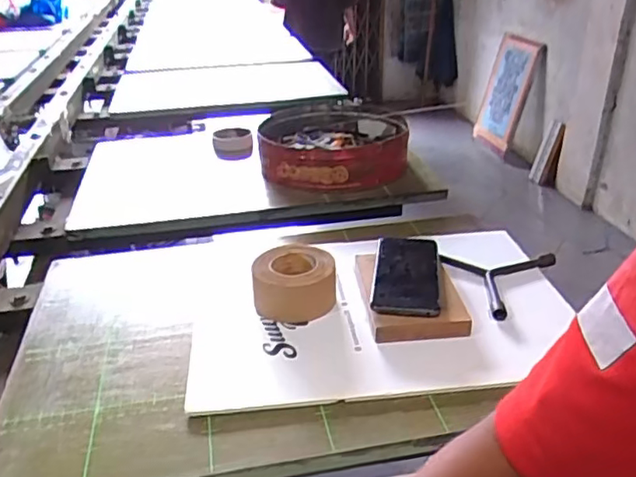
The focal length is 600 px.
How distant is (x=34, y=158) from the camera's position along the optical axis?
42.80 inches

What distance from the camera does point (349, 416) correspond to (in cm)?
53.6

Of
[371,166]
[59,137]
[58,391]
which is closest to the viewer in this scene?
[58,391]

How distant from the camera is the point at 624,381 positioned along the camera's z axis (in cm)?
28.5

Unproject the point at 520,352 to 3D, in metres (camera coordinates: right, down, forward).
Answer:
(0.205, 0.115, 0.609)

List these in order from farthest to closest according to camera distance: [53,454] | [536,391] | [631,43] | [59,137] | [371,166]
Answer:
[631,43] > [59,137] > [371,166] > [53,454] > [536,391]

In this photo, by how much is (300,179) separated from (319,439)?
1.675 feet

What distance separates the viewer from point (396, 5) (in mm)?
2756

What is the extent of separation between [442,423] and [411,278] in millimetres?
180

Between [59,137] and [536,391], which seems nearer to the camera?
[536,391]

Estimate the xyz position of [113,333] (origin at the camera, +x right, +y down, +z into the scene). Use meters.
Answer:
(-0.222, 0.103, 0.652)

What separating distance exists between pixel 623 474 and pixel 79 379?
1.594 ft

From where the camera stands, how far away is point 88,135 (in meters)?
1.453

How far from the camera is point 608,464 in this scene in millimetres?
293

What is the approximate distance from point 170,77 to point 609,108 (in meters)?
1.735

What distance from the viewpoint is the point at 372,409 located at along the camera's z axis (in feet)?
1.788

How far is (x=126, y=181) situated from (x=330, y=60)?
143.7 cm

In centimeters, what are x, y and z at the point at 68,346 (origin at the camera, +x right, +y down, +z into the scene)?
(-26.7, 11.5, 64.2)

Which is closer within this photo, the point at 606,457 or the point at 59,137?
the point at 606,457

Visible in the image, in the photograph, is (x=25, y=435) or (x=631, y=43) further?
(x=631, y=43)

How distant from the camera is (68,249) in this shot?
94.8cm

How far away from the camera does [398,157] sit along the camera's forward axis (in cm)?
97.6

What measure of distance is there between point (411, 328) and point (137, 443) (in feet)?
0.927
